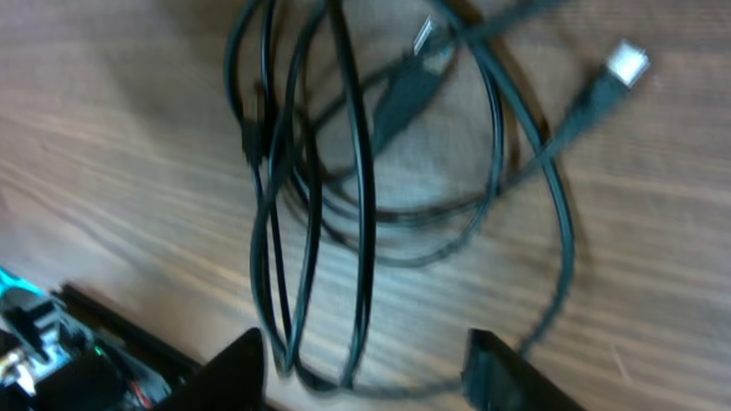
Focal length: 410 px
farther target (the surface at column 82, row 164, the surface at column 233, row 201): The surface at column 82, row 164.
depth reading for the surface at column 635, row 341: 0.137 meters.
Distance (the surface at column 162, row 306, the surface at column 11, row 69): 0.218 meters.
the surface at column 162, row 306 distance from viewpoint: 0.354 meters.
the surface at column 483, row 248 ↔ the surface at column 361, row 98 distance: 0.073 meters.
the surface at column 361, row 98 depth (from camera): 0.150 meters.
